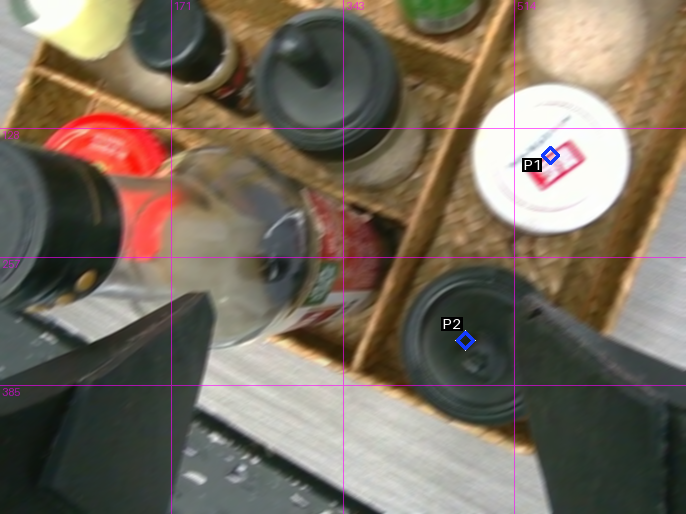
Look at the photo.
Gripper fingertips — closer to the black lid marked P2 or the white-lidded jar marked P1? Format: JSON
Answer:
{"result": "black lid"}
